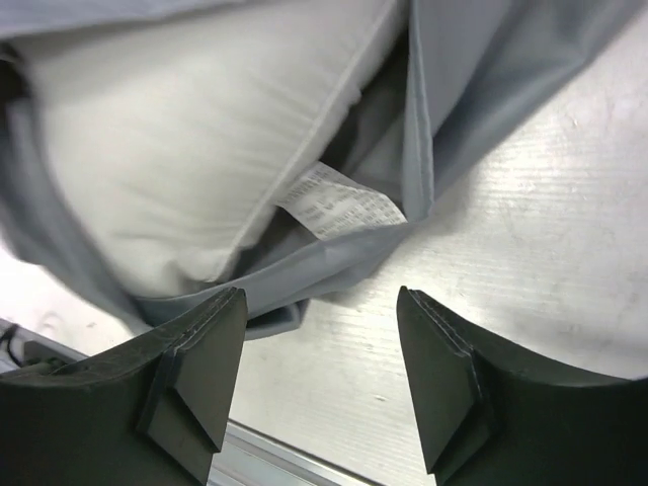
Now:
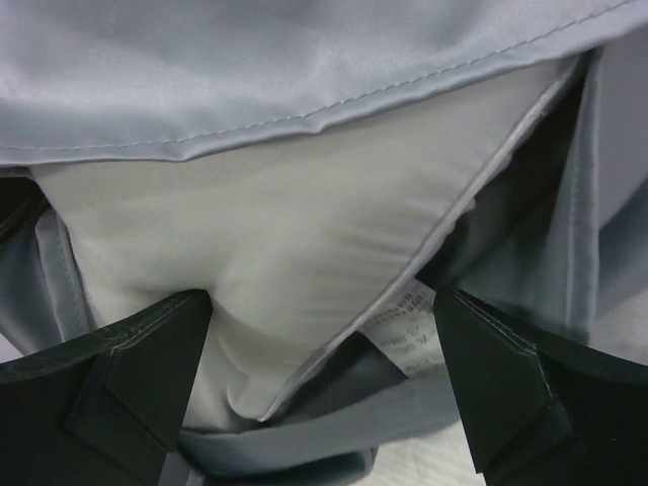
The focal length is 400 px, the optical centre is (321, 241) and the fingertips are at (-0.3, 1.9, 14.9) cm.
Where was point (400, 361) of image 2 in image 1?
[313, 227]
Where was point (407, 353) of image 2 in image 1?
[318, 220]
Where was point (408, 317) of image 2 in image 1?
[318, 188]
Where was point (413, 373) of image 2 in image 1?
[323, 235]
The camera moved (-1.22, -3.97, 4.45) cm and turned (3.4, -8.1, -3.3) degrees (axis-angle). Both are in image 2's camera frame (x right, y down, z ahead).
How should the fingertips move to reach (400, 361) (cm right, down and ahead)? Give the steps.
Match in image 1: (313, 227)
Lens distortion: small
Without the rotation = (313, 227) rotated by (-3.4, 8.1, 3.3) degrees = (370, 252)
Parallax in y = 252 − 361 = -109 px
Pixels from centre = 252 − 241 = 11 px
Depth = (focal length × move down − pixels from centre × move ahead) ÷ parallax = (400 × (-3.97) − 11 × 4.45) ÷ (-109) = (-1588 − 48.95) ÷ (-109) = -1636.95 ÷ (-109) = 15.0 cm
Right of the camera = (x − centre x) × depth ÷ focal length = (400 − 321) × 15.0 ÷ 400 = 3.0 cm
Down from the camera = (y − centre y) × depth ÷ focal length = (361 − 241) × 15.0 ÷ 400 = 4.5 cm
From the fingertips = (right, down, depth) − fingertips = (3.0, 4.5, 15.0) − (-0.3, 1.9, 14.9) = (3.3, 2.6, 0.1) cm
If I closed now, would that point be between the fingertips? maybe
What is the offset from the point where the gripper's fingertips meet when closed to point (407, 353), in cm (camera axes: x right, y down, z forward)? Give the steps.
Match in image 1: (318, 220)
Lens distortion: small
Without the rotation = (318, 220) rotated by (-3.4, 8.1, 3.3) degrees = (375, 245)
Parallax in y = 245 − 353 = -108 px
Pixels from centre = 245 − 241 = 4 px
Depth = (focal length × move down − pixels from centre × move ahead) ÷ parallax = (400 × (-3.97) − 4 × 4.45) ÷ (-108) = (-1588 − 17.8) ÷ (-108) = -1605.8 ÷ (-108) = 14.9 cm
Right of the camera = (x − centre x) × depth ÷ focal length = (407 − 321) × 14.9 ÷ 400 = 3.2 cm
Down from the camera = (y − centre y) × depth ÷ focal length = (353 − 241) × 14.9 ÷ 400 = 4.2 cm
From the fingertips = (right, down, depth) − fingertips = (3.2, 4.2, 14.9) − (-0.3, 1.9, 14.9) = (3.5, 2.3, 0.0) cm
If I closed now, would that point be between the fingertips? maybe
